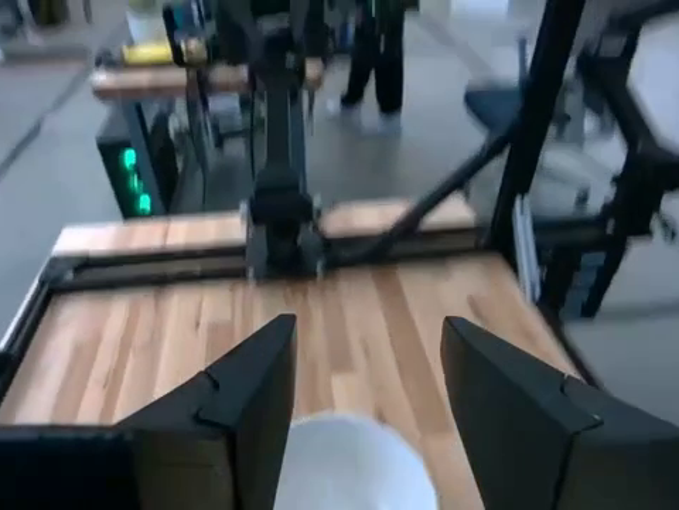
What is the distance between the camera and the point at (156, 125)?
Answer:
175.3cm
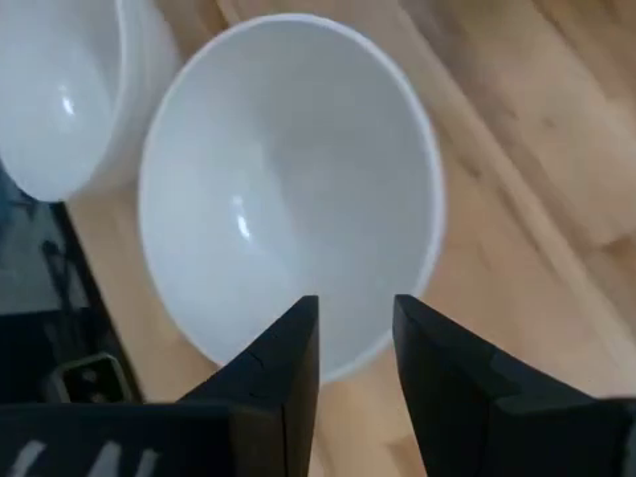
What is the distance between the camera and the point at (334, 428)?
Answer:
25.5cm
